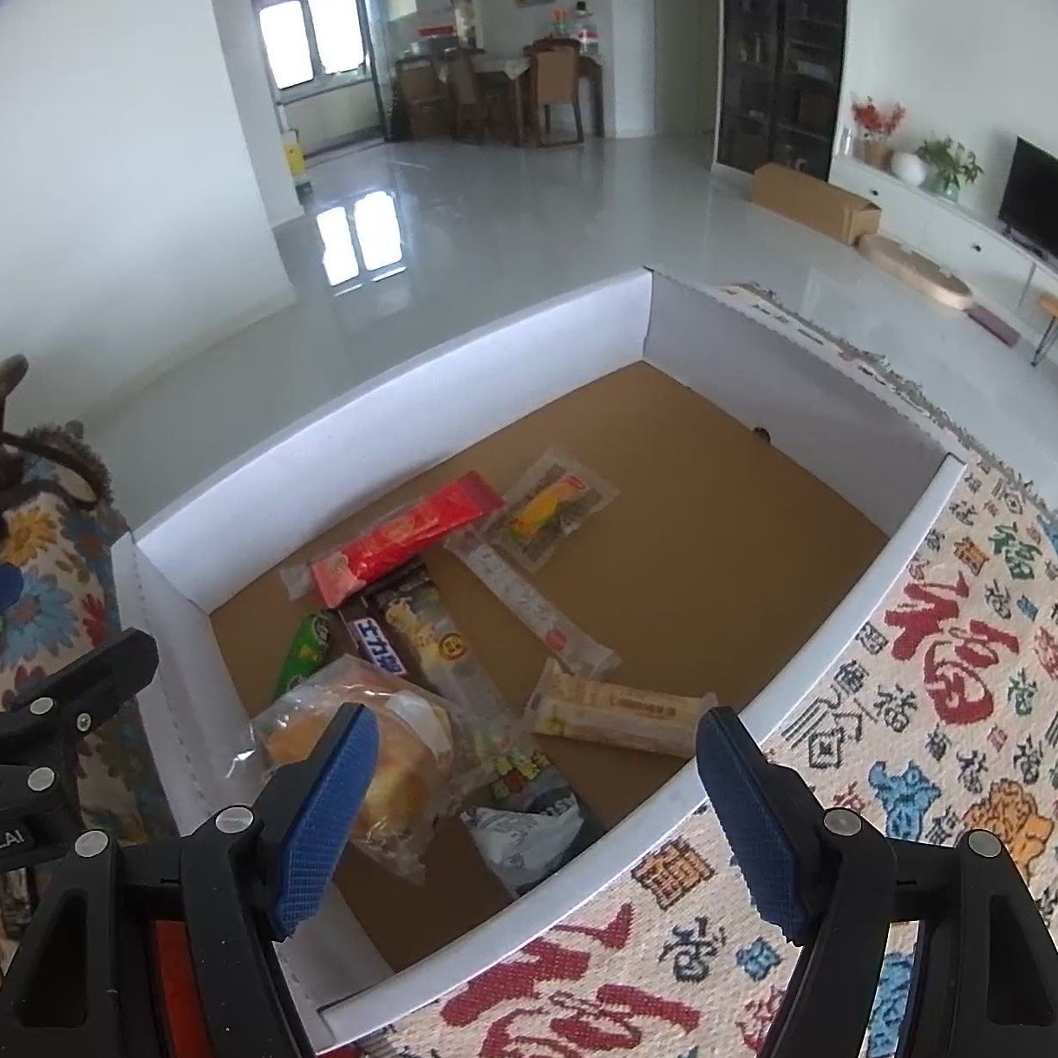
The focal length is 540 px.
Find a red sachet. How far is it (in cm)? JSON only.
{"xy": [396, 539], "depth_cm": 34.6}
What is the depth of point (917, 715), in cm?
27.4
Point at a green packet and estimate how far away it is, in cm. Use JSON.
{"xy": [310, 645], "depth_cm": 32.3}
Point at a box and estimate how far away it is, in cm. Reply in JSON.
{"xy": [839, 214], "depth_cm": 180.2}
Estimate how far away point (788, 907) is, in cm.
6.4
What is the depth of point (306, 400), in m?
1.370
